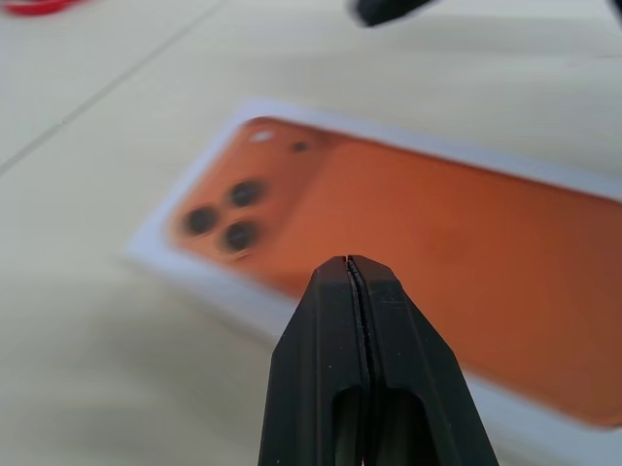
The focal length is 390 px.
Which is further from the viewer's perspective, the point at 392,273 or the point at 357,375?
the point at 392,273

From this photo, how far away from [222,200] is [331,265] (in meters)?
0.117

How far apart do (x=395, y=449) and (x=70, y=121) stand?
0.281 m

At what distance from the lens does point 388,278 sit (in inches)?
3.11

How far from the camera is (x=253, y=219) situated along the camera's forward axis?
7.18 inches

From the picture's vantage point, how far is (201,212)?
0.621 feet

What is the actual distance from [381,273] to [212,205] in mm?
129

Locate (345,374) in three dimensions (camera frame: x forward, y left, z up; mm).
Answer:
(58, -5, -21)

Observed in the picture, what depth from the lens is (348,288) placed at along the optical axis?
7.5 cm

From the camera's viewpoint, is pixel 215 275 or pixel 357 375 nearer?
pixel 357 375

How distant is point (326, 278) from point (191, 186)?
0.141 metres

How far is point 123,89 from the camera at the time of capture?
27.7 centimetres

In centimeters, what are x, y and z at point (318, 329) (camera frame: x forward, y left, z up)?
(6.6, -0.1, -1.6)

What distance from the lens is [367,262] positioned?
0.296 feet

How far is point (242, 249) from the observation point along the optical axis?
0.567ft

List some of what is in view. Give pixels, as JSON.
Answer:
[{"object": "printed lid", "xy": [437, 252]}]

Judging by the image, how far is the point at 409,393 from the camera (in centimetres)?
5.7
